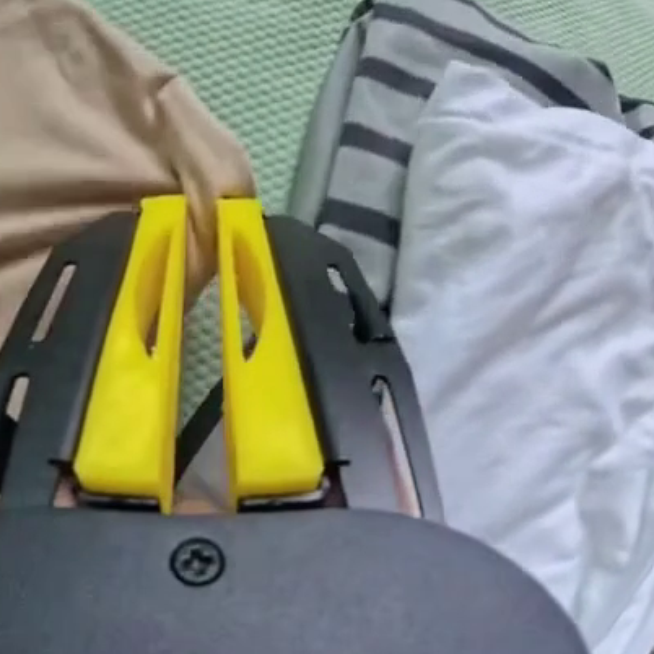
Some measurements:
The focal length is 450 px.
what is distance of the spot at (x=345, y=365) to the camera
Answer in millimeters. Say it as you would aloud. Eighty-one millimetres
Depth-wise, the spot at (x=7, y=152) or the spot at (x=557, y=490): which comes first? The spot at (x=7, y=152)
Is distance camera to the spot at (x=529, y=171) smaller than 100 millimetres? Return a boolean. False
Tell me the distance from the camera to the spot at (x=405, y=72). Answer in millimeters. Say it as you would aloud. One hundred sixty-five millimetres
Is the spot at (x=583, y=124) more than 92 millimetres from where the picture was taken? Return a boolean. True
